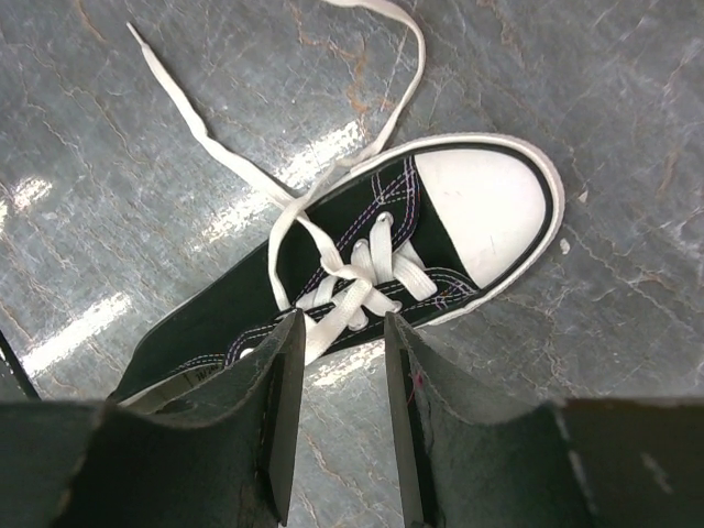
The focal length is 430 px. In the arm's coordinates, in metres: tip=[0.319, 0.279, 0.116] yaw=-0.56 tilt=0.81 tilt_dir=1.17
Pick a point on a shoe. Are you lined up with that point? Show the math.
Shoe: at (431, 222)
Where the gripper would land if it went straight down: (360, 306)
Error right in the image ~ 0.031 m
Error up in the image ~ 0.036 m
Image right, in the arm's axes = (cos(yaw), sin(yaw)) = (cos(-0.56), sin(-0.56)) = (0.847, -0.531)
Image up, in the arm's axes = (-sin(yaw), cos(yaw)) = (0.531, 0.847)
Move = error right * image right + error up * image up = 0.031 * (0.847, -0.531) + 0.036 * (0.531, 0.847) = (0.045, 0.014) m
Target = tip + move = (0.319, 0.279) + (0.045, 0.014) = (0.364, 0.293) m
Length of the move = sqrt(0.045**2 + 0.014**2) = 0.047 m
Lined up (within 0.02 m)? 0.047 >= 0.02, so no
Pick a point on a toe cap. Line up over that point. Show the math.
Toe cap: at (485, 193)
Where the gripper would land if it went straight down: (360, 306)
Error right in the image ~ 0.054 m
Error up in the image ~ 0.049 m
Image right, in the arm's axes = (cos(yaw), sin(yaw)) = (cos(-0.56), sin(-0.56)) = (0.847, -0.531)
Image up, in the arm's axes = (-sin(yaw), cos(yaw)) = (0.531, 0.847)
Move = error right * image right + error up * image up = 0.054 * (0.847, -0.531) + 0.049 * (0.531, 0.847) = (0.072, 0.013) m
Target = tip + move = (0.319, 0.279) + (0.072, 0.013) = (0.391, 0.292) m
Length of the move = sqrt(0.072**2 + 0.013**2) = 0.073 m
Lined up already (within 0.02 m)? 0.073 >= 0.02, so no
